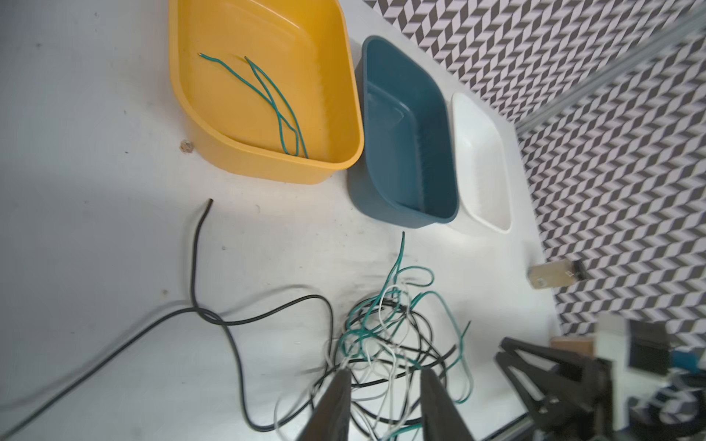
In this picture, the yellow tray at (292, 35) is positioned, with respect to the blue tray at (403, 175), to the left.
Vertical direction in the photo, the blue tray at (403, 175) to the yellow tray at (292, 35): up.
